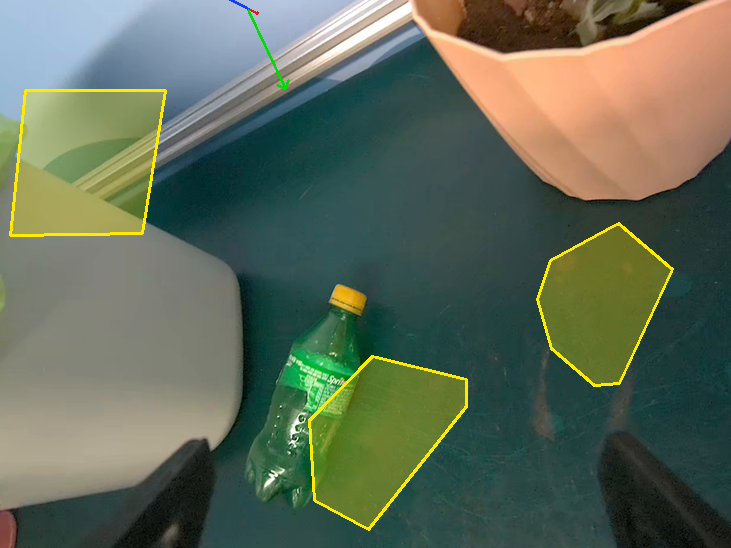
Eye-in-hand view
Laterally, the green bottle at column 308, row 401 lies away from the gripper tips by 62 mm to the left.
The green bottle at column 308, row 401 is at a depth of 310 mm.
